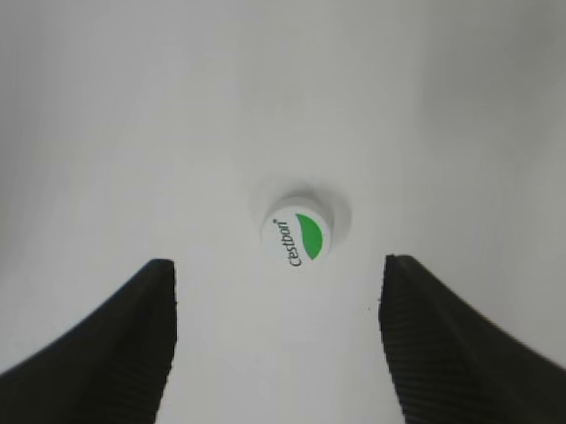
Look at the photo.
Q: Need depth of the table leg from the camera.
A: This image doesn't seem to have a table leg in it.
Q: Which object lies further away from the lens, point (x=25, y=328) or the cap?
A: point (x=25, y=328)
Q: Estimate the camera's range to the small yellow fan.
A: The camera can't see the small yellow fan from here.
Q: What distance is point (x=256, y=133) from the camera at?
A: roughly 20.1 centimetres
